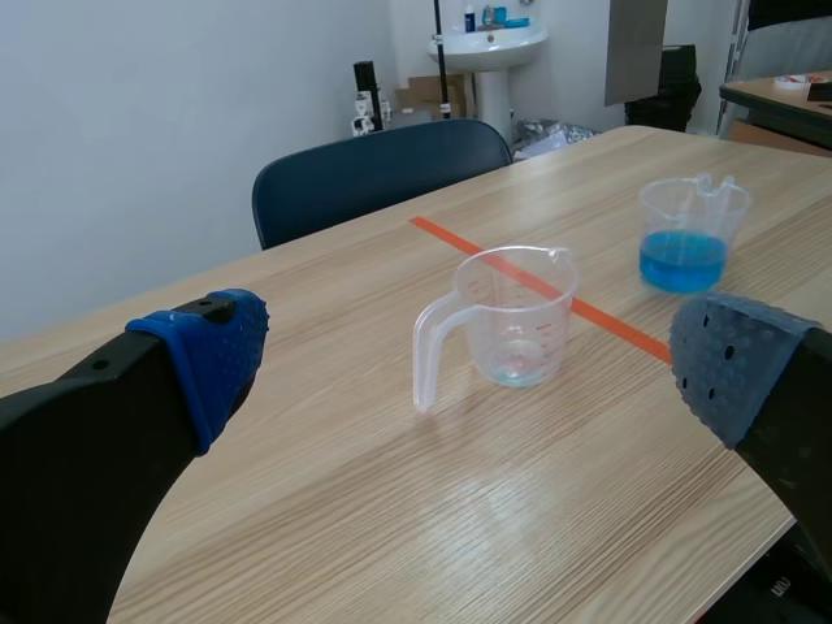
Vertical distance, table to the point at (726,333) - 22.7 centimeters.
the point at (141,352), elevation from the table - 24.5 centimeters.
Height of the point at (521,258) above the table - 8.2 centimeters.
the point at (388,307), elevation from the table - 0.0 centimeters.
